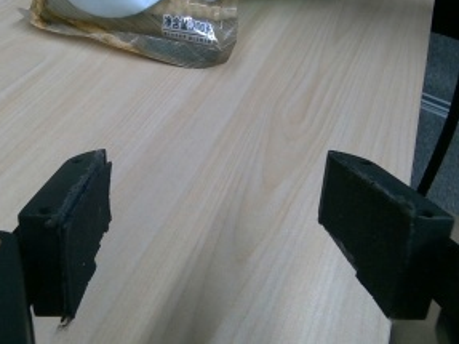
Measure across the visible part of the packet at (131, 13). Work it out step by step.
Real size: about 14.1 cm
Edge pixels: (31, 13), (235, 13)
Apparent size = 235 - 31 = 204 px
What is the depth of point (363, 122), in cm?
21.5
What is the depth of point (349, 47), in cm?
26.2
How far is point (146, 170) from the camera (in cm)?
18.1
